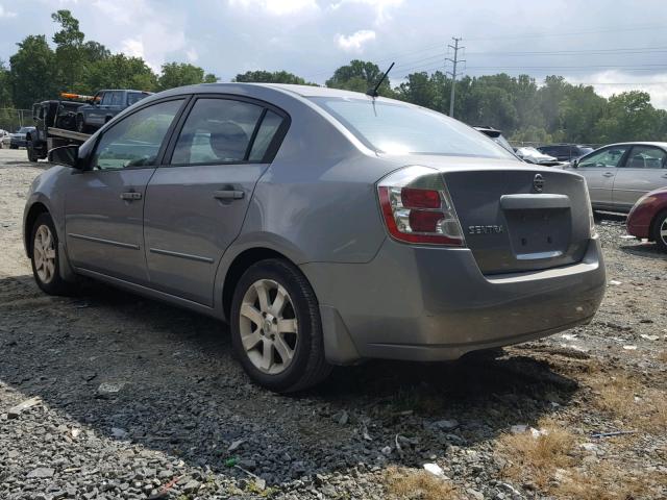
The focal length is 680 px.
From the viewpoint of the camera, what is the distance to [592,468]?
2.94m

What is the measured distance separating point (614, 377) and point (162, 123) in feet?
10.8

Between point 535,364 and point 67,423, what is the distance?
2.71 meters

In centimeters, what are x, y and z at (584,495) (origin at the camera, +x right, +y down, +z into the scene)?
(99, 97, 271)

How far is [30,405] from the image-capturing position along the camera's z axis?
3.44m

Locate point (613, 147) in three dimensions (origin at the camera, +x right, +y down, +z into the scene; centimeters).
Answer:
(541, -198, 1321)

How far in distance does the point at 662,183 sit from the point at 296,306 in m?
10.7

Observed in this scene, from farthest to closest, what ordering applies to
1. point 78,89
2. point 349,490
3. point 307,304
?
point 78,89 → point 307,304 → point 349,490

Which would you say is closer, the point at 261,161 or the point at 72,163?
the point at 261,161

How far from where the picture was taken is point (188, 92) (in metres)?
4.52

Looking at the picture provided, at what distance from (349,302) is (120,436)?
1.21 metres

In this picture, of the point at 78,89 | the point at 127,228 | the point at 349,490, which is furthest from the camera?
the point at 78,89

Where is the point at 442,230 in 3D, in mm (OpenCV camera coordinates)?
(496, -88, 3115)

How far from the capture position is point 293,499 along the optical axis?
2.65 metres

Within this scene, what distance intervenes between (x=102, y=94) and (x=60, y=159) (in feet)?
58.5

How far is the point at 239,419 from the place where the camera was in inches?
131

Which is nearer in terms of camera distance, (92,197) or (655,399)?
(655,399)

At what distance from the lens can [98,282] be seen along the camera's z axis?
5.75 metres

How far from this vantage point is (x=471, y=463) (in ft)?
9.73

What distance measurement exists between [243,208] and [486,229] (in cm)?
131

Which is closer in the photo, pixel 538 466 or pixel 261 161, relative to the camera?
pixel 538 466

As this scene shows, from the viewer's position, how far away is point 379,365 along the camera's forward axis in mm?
4137

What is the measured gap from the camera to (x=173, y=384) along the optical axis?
3.76 m
